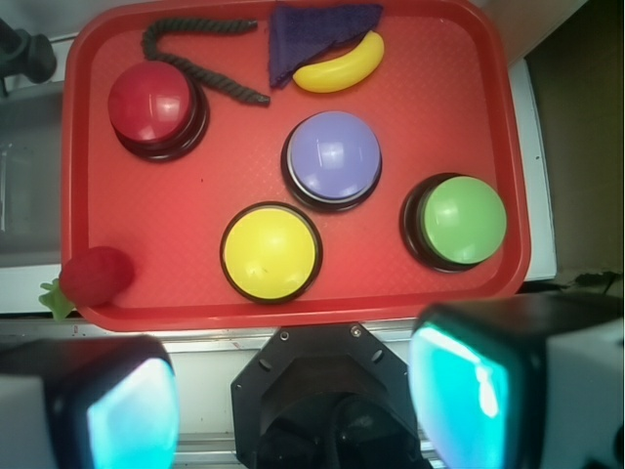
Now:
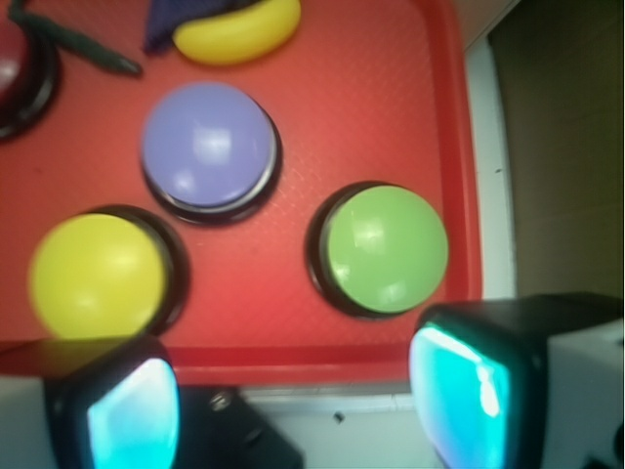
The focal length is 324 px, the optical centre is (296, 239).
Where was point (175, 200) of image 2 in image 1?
[314, 196]
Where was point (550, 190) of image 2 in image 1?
[576, 171]
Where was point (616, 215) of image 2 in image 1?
[623, 188]
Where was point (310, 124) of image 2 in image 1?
[396, 133]
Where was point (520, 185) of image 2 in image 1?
[554, 168]
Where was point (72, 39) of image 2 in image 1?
[213, 79]
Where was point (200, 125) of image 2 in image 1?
[330, 143]
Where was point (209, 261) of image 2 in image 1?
[333, 237]
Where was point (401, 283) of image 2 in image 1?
[473, 245]
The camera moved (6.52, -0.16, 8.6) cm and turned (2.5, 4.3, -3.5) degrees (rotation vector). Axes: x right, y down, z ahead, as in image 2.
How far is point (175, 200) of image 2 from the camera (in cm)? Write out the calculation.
Same point in image 1: (314, 196)
Lens distortion: small
Corrected for the turn = (314, 196) rotated by (-2.5, -4.3, 3.5) degrees = (292, 211)
Shift in x = 292 − 175 = 117 px
Pixels from centre = 292 − 296 = -4 px
Depth = (focal length × move right − pixels from centre × move ahead) / shift = (324 × 6.52 − (-4) × 8.6) / 117 = (2112.48 − (-34.4)) / 117 = 2146.88 / 117 = 18.3 cm
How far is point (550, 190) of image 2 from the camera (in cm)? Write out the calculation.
Same point in image 1: (576, 171)
Lens distortion: too large to triangulate
Estimated depth ≈ 19.9 cm
